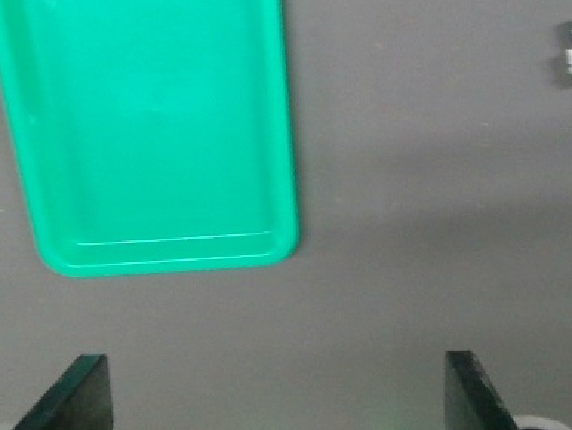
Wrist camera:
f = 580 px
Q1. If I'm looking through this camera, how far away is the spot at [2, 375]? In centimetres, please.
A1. Approximately 68.6 centimetres.

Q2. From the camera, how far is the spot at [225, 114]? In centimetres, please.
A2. 56.7 centimetres or so.

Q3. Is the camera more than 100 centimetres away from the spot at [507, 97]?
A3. No.

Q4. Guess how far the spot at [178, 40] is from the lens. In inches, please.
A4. The camera is 21.4 inches from the spot at [178, 40].

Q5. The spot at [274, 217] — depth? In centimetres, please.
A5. Roughly 59.0 centimetres from the viewpoint.

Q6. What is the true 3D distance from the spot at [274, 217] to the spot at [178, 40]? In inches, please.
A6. Around 7.8 inches, point to point.

